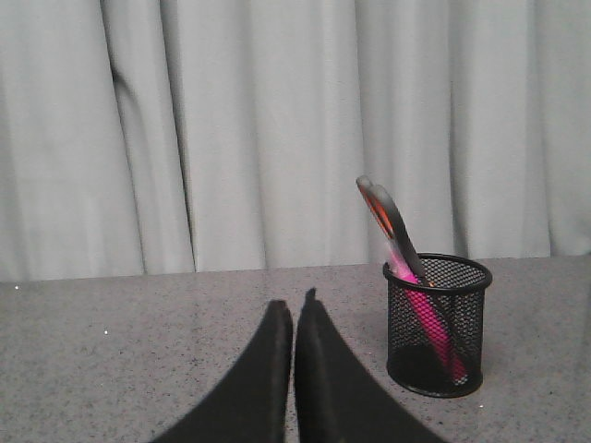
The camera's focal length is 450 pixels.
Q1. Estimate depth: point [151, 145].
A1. The z-distance from the camera to point [151, 145] is 62.7cm.

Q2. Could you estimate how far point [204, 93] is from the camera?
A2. The camera sees point [204, 93] at a depth of 62.1cm.

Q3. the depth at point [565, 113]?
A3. Point [565, 113] appears at a camera distance of 71.7cm.

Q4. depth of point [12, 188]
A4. The depth at point [12, 188] is 64.6cm.

